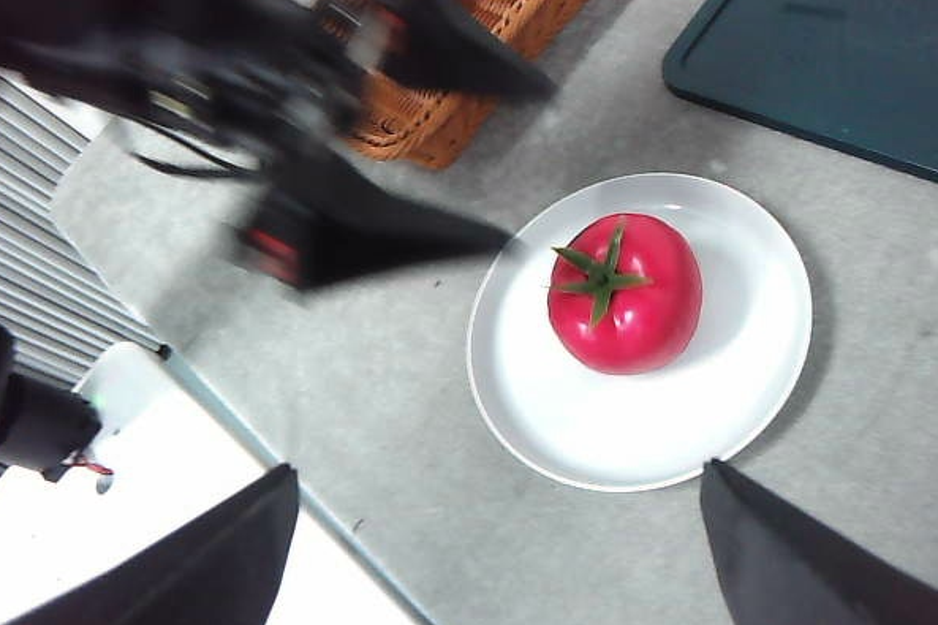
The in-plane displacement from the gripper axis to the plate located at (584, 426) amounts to 4.5cm right and 12.4cm down.
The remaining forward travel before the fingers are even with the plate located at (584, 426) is 23.1cm.
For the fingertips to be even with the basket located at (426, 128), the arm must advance 35.9cm.
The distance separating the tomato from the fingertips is 23.3cm.
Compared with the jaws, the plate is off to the right.
